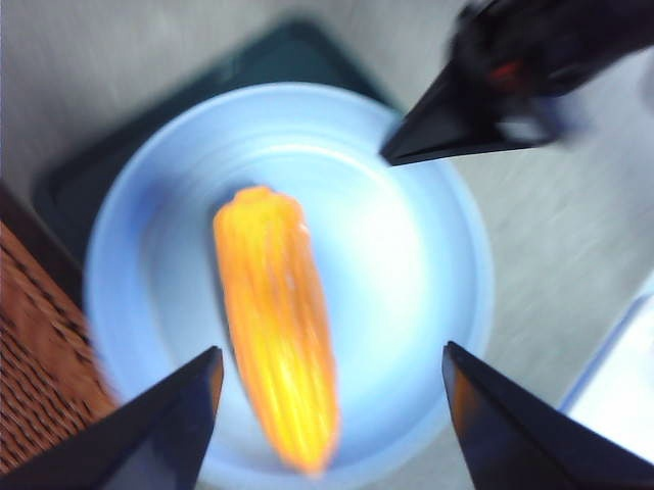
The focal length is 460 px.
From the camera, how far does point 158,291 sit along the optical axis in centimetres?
26.6

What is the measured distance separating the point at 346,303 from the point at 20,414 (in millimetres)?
204

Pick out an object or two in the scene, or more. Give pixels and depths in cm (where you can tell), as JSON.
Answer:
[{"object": "corn", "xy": [277, 327]}, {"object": "plate", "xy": [409, 265], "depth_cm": 31.6}]

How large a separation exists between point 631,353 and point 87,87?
0.490 m

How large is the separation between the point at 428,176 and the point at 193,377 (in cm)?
24.4

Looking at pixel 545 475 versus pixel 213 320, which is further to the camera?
pixel 213 320

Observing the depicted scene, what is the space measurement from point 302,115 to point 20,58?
0.228 metres

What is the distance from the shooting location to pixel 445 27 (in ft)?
1.478

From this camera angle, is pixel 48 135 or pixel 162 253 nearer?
pixel 162 253

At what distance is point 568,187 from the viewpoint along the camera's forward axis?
1.414ft

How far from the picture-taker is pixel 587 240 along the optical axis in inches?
16.52

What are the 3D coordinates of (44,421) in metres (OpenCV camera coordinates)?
(-0.172, 0.104, 0.276)

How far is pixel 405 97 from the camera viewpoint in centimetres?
41.6

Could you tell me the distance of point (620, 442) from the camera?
0.375 meters

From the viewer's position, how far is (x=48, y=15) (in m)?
0.360

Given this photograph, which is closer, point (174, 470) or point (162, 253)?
point (174, 470)

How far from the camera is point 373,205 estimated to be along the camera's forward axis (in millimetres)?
303

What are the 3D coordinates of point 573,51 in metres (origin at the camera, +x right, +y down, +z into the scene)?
(0.099, -0.081, 0.194)
